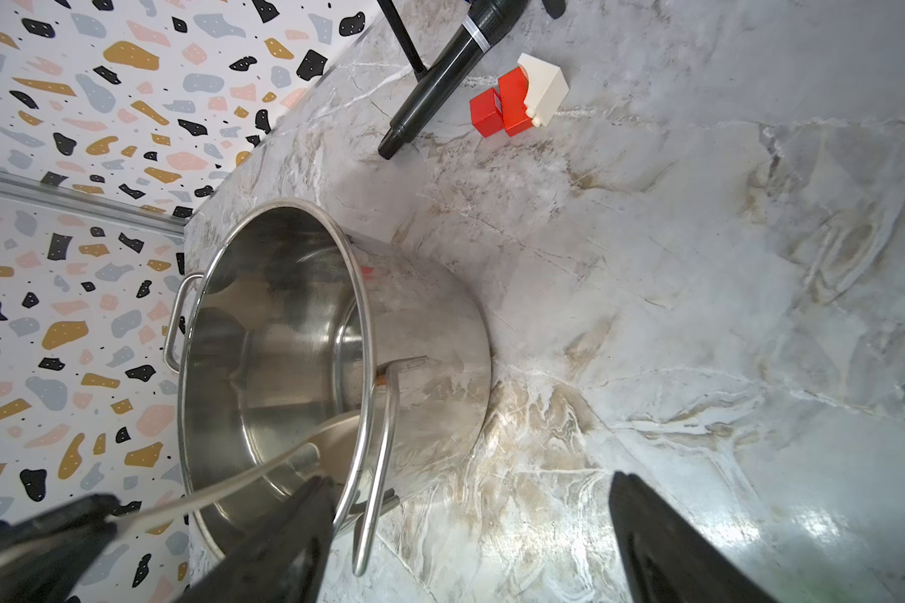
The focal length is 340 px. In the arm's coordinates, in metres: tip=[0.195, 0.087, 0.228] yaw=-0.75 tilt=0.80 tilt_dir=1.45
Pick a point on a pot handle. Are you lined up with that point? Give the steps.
Pot handle: pixel (397, 367)
Going straight down, the gripper lands at: (615, 403)
Offset right in the image ≈ -0.102 m
Offset up in the image ≈ 0.028 m
Image right, in the arm's axes = (cos(yaw), sin(yaw)) = (cos(-0.75), sin(-0.75)) = (0.732, -0.682)
Image up, in the arm's axes = (-sin(yaw), cos(yaw)) = (0.682, 0.732)
Move = offset right × image right + offset up × image up = -0.102 × (0.732, -0.682) + 0.028 × (0.682, 0.732) = (-0.056, 0.090) m
New position = tip + move = (0.195, 0.087) + (-0.056, 0.090) = (0.139, 0.177) m
Length of the move = √((-0.056)² + 0.090²) = 0.106 m
Lined up (within 0.02 m)? 0.106 ≥ 0.02, so no
